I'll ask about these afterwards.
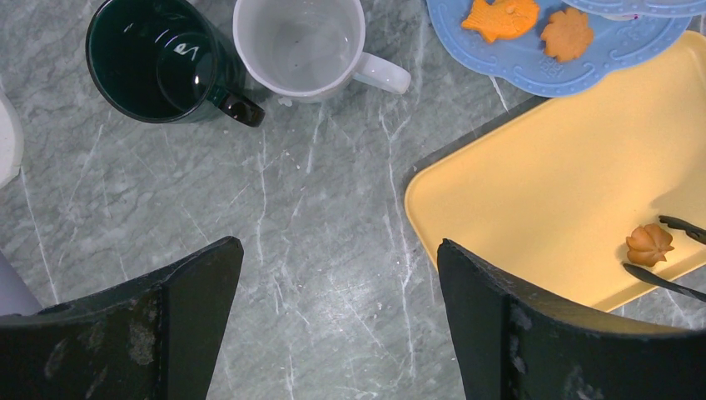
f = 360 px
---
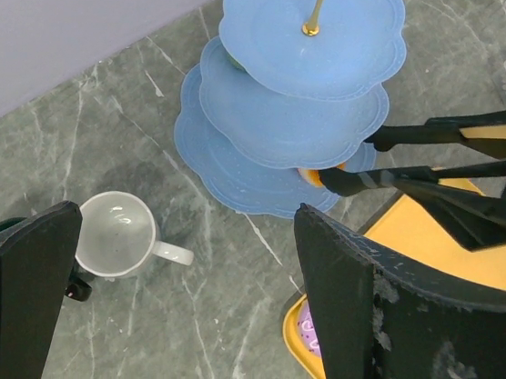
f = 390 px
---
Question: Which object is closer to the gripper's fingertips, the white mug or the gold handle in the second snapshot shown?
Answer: The gold handle

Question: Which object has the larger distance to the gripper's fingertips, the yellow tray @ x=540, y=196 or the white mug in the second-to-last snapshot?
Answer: The yellow tray

